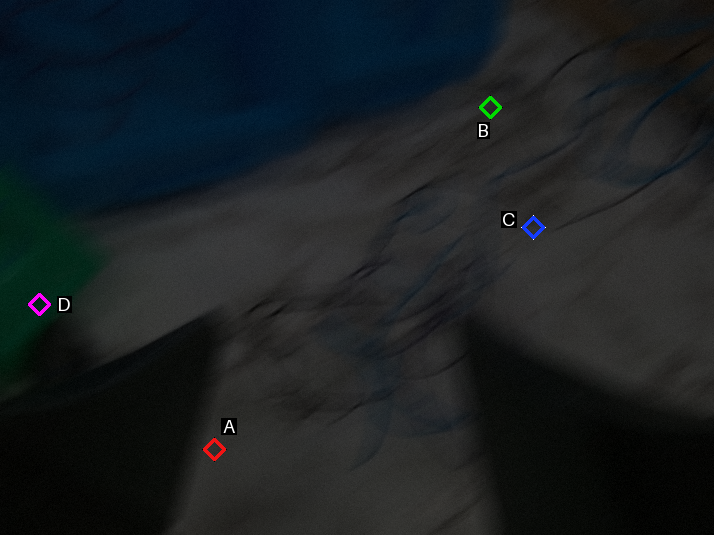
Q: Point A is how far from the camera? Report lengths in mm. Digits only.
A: 217
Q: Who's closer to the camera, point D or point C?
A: point D
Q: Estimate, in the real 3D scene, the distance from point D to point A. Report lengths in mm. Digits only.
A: 104
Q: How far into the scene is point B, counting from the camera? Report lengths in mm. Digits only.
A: 376
